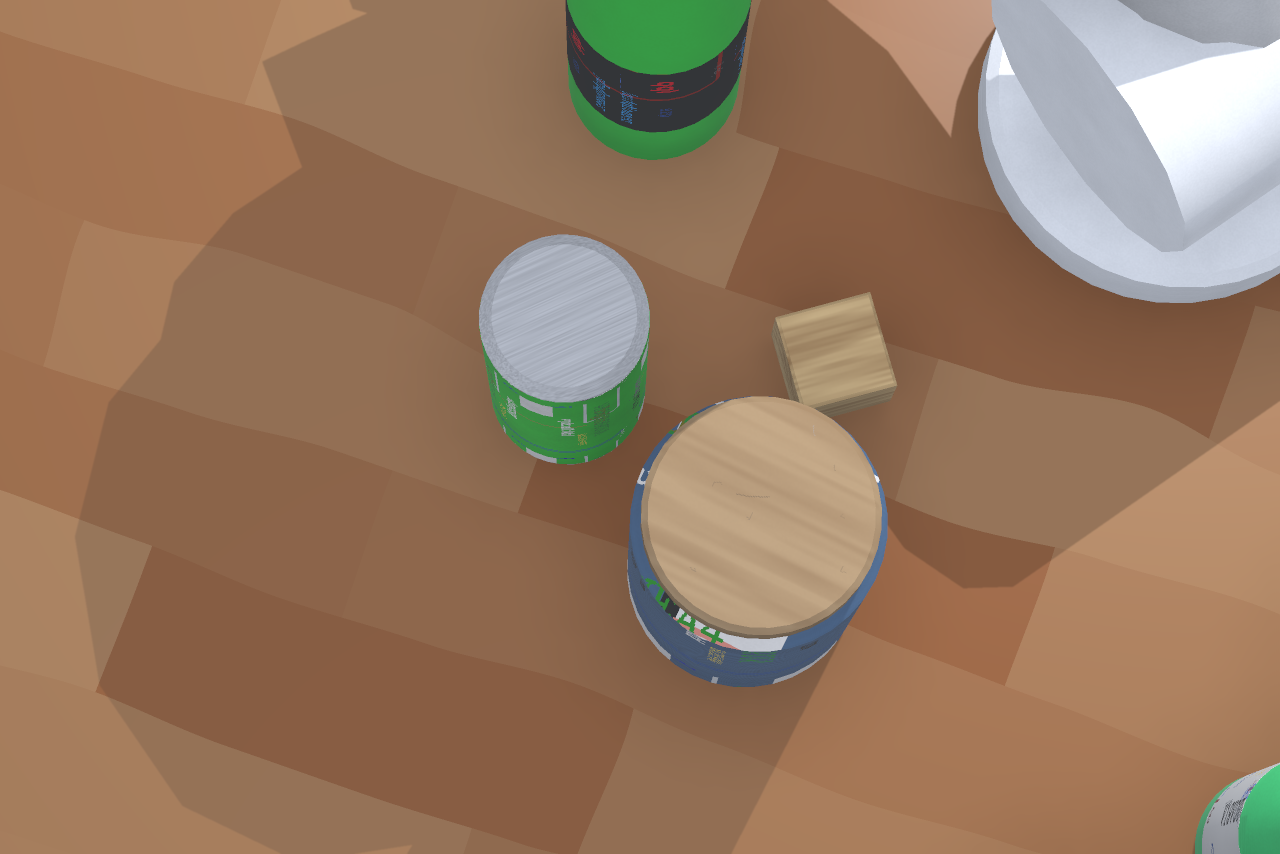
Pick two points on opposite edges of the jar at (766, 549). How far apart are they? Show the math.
Real span ≈ 7.9 cm
Edge pixels: (640, 473), (859, 605)
Span in pixels = √((859 - 640)² + (605 - 473)²) = 256 px
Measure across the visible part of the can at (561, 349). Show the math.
Real span ≈ 5.1 cm
Edge pixels: (483, 349), (647, 349)
Span in pixels = 647 - 483 = 164 px
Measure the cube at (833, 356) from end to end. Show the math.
Real span ≈ 3.8 cm
Edge pixels: (819, 305), (848, 411)
Span in pixels = √((848 - 819)² + (411 - 305)²) = 110 px
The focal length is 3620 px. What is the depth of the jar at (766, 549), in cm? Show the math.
Distance from the camera = focal length × real span / span in pixels = 3620 × 7.9 / 256 = 111.7 cm
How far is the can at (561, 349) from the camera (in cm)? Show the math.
Distance from the camera = focal length × real span / span in pixels = 3620 × 5.1 / 164 = 112.6 cm
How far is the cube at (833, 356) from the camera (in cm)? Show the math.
Distance from the camera = focal length × real span / span in pixels = 3620 × 3.8 / 110 = 125.1 cm
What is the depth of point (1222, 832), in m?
1.17
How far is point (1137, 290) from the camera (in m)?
1.24
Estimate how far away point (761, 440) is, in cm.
110.1
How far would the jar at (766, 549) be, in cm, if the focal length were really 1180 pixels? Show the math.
Distance from the camera = focal length × real span / span in pixels = 1180 × 7.9 / 256 = 36.4 cm
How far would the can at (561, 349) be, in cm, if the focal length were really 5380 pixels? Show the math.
Distance from the camera = focal length × real span / span in pixels = 5380 × 5.1 / 164 = 167.3 cm
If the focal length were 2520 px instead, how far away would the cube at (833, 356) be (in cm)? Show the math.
Distance from the camera = focal length × real span / span in pixels = 2520 × 3.8 / 110 = 87.1 cm
